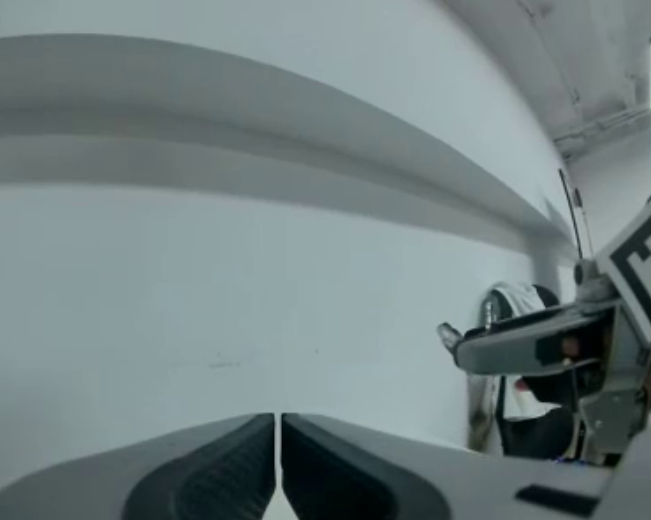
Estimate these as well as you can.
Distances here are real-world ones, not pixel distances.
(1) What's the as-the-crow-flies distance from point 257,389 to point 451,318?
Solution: Best guess: 61.1 cm.
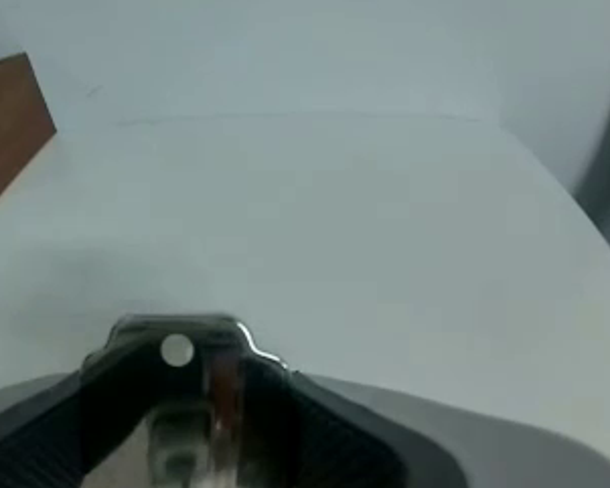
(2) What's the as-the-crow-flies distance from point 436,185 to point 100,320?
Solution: Best guess: 31.1 cm.
